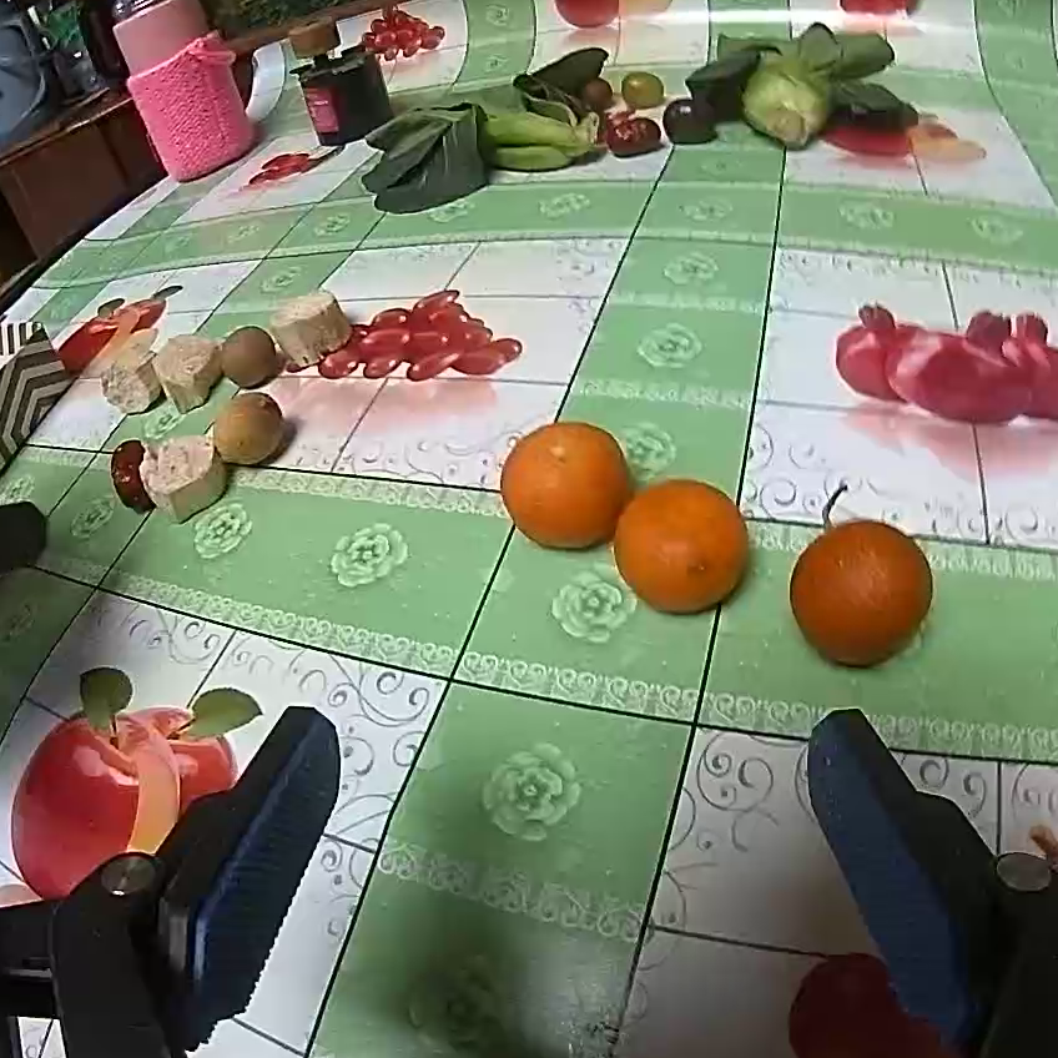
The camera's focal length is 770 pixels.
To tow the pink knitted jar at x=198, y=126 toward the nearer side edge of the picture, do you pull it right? no
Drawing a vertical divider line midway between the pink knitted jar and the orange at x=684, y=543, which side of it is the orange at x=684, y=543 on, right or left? right
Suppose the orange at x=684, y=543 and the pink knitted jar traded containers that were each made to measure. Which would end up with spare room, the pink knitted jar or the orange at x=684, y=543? the orange
